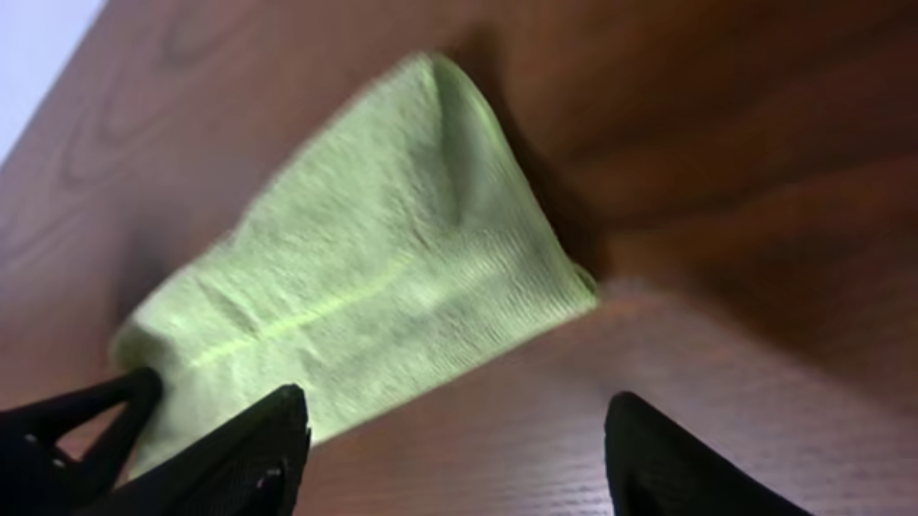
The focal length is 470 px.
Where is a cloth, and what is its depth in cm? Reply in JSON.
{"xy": [390, 270], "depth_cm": 17.7}
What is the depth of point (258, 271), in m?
0.212
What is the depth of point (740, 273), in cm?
12.7
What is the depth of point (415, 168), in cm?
15.9
